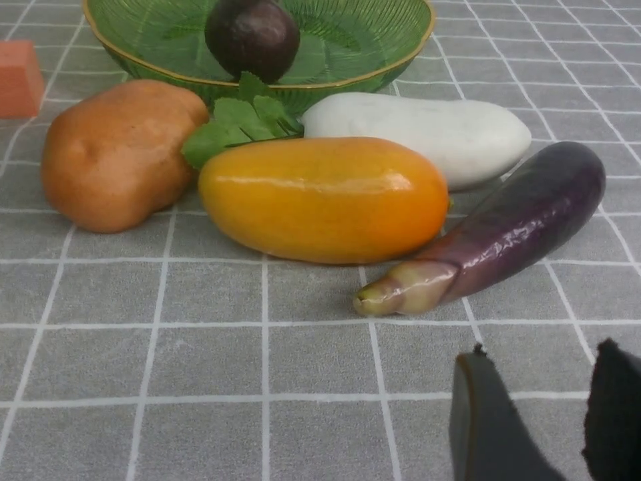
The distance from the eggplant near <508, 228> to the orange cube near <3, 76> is 30.3 cm.
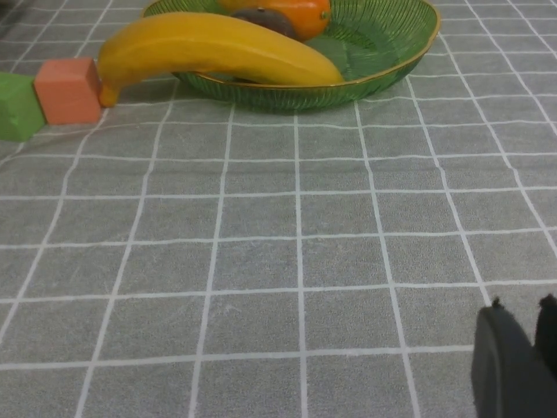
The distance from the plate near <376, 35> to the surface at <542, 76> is 15.3 cm.
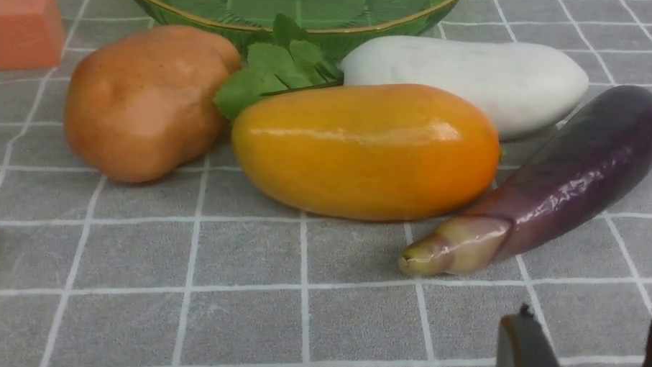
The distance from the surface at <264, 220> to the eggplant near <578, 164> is 14.3 cm.
